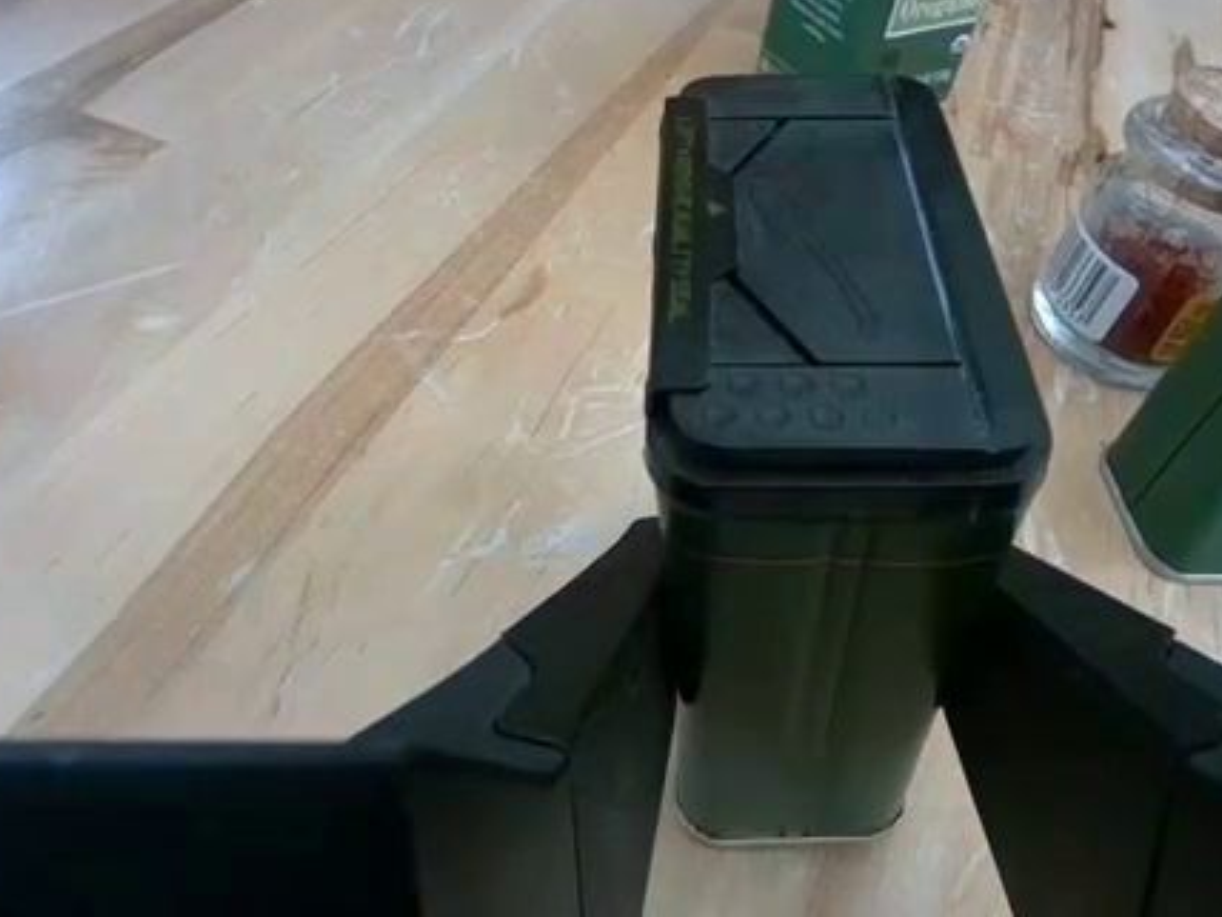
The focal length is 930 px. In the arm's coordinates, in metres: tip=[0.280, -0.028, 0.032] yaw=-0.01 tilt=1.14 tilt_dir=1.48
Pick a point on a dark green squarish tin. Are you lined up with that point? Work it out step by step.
Dark green squarish tin: pixel (837, 404)
Going straight down, the gripper lands at: (780, 574)
Offset right in the picture ≈ -0.007 m (measured parallel to the ground, though from here the point appears right of the landing spot)
Offset up in the picture ≈ -0.015 m (measured parallel to the ground, though from here the point appears above the landing spot)
Picture right, in the arm's axes = (cos(yaw), sin(yaw)) = (cos(-0.01), sin(-0.01)) = (1.000, -0.010)
Picture up, in the arm's axes = (-sin(yaw), cos(yaw)) = (0.010, 1.000)
Move = offset right * picture right + offset up * picture up = -0.007 * (1.000, -0.010) + (-0.015) * (0.010, 1.000) = (-0.007, -0.015) m
Target = tip + move = (0.280, -0.028) + (-0.007, -0.015) = (0.273, -0.043) m
Length of the move = sqrt((-0.007)^2 + (-0.015)^2) = 0.017 m
Lined up (within 0.02 m)? 0.017 < 0.02, so yes
